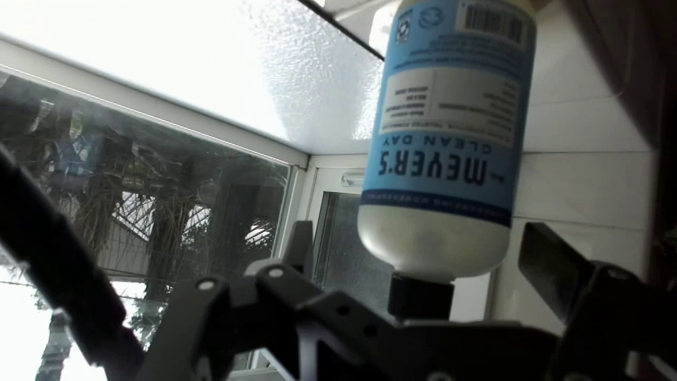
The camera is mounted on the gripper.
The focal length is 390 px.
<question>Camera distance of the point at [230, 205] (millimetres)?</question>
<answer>About 567 mm.</answer>
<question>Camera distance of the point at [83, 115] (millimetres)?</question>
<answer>About 440 mm.</answer>
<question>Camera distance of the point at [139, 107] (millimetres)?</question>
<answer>About 450 mm.</answer>
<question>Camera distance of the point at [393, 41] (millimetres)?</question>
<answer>About 169 mm.</answer>
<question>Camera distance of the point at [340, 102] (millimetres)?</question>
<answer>About 343 mm.</answer>
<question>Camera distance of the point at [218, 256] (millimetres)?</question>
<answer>About 564 mm.</answer>
